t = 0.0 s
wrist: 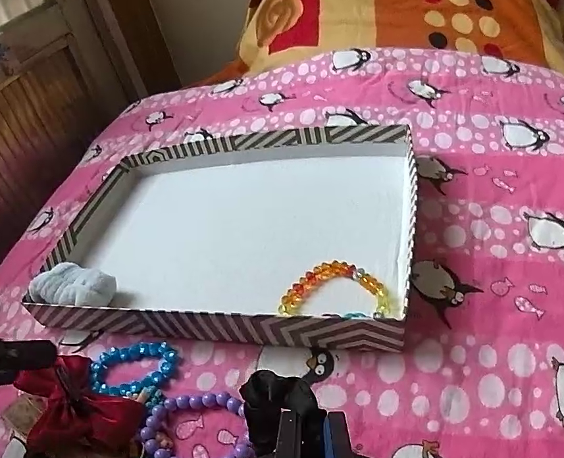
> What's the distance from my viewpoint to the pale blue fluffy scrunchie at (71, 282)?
Roughly 31.4 centimeters
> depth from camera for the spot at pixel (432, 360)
Roughly 22.4 centimeters
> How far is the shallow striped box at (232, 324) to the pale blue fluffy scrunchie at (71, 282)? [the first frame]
Roughly 16.5 centimeters
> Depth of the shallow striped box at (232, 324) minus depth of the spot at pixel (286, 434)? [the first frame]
Roughly 14.8 centimeters
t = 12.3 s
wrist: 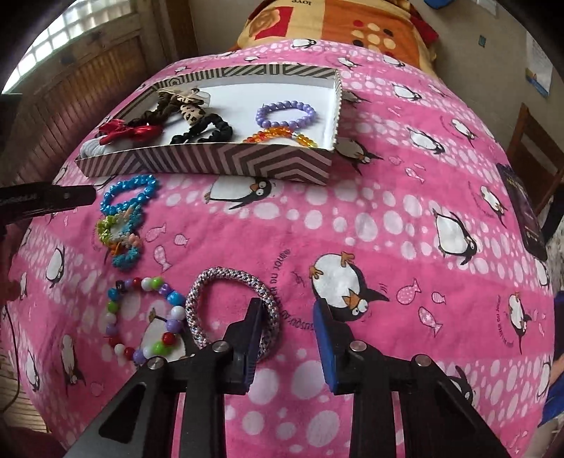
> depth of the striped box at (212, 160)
Roughly 15.9 centimeters
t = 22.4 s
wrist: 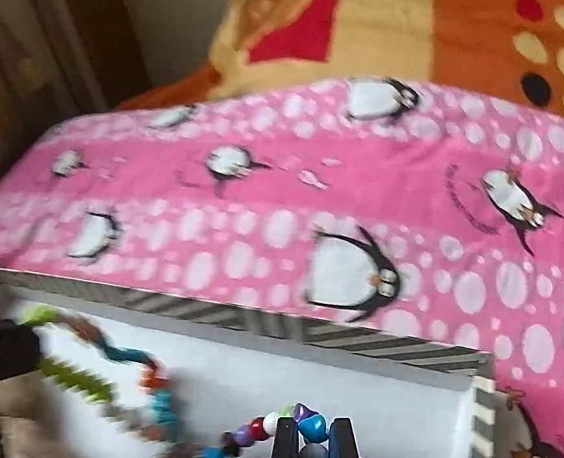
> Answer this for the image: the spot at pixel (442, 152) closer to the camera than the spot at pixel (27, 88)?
Yes
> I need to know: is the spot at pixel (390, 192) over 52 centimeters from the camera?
No
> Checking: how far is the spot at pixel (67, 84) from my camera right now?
Roughly 58.0 centimeters
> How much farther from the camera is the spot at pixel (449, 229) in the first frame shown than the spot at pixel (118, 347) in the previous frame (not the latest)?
20.0 centimeters
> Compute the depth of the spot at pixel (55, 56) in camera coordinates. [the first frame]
Roughly 64.1 centimeters
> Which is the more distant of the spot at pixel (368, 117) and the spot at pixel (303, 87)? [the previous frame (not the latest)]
The spot at pixel (303, 87)
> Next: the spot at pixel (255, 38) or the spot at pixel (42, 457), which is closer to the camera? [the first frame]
The spot at pixel (42, 457)
